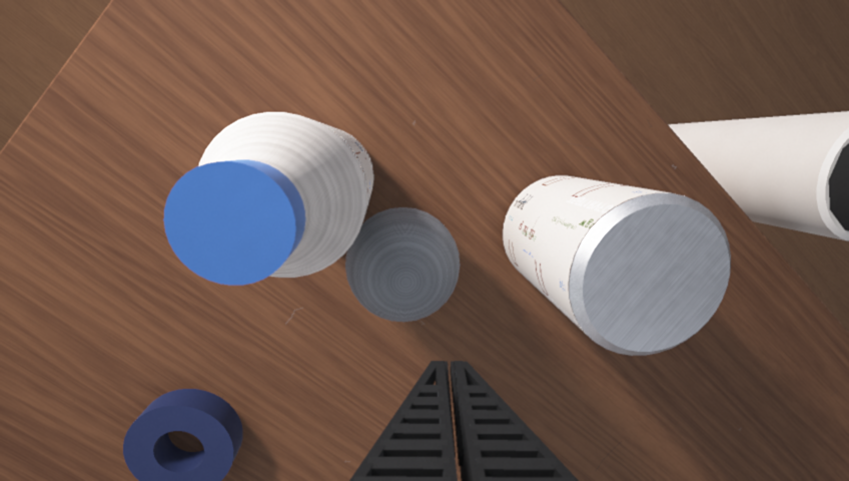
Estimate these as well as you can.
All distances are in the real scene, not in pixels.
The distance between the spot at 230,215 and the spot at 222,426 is 23 cm.
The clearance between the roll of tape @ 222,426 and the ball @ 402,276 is 13 cm.
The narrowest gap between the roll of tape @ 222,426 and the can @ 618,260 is 22 cm.
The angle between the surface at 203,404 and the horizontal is 90 degrees.
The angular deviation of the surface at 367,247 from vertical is 40 degrees.
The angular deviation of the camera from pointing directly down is 14 degrees.
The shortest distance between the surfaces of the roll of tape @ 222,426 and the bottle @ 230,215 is 14 cm.
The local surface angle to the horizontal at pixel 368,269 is 37 degrees.
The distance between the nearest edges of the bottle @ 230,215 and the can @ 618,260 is 9 cm.
